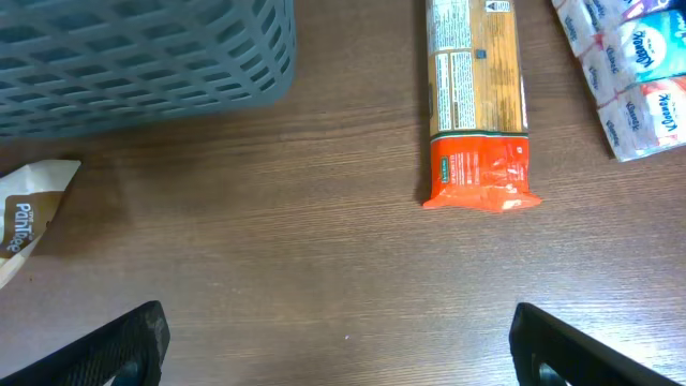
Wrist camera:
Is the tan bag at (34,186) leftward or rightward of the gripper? Left
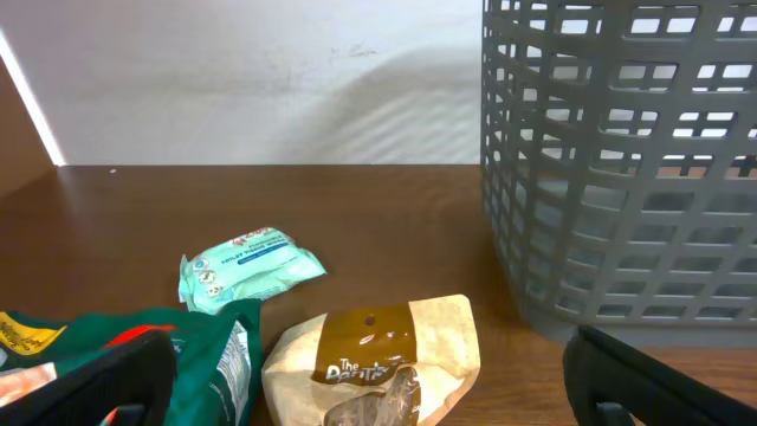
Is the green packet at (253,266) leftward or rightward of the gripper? Left
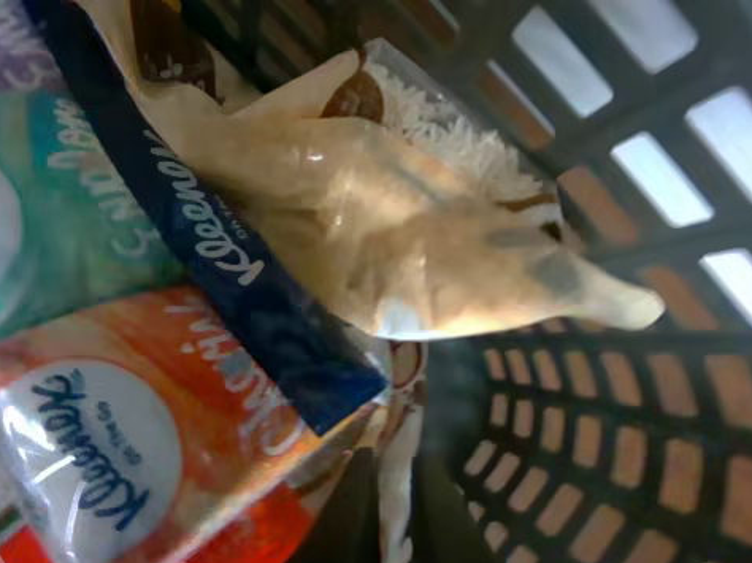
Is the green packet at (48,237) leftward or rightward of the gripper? Left
